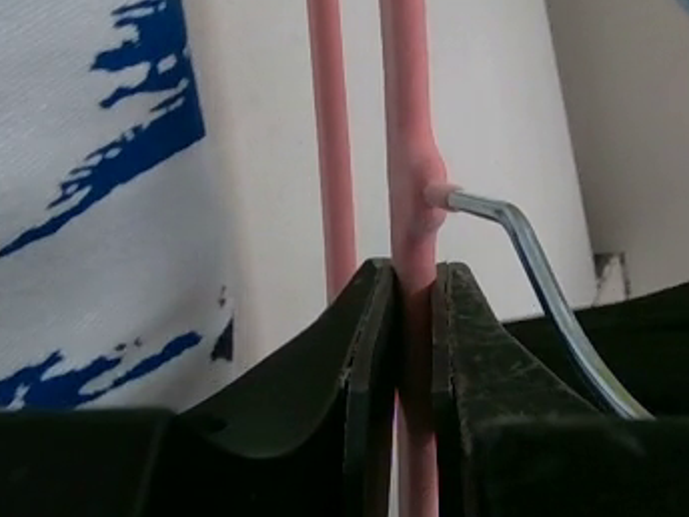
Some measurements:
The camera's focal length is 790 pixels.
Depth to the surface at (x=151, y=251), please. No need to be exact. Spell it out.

Six inches

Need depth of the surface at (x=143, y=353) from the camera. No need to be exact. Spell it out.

Six inches

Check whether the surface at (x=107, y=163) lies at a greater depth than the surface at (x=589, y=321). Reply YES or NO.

NO

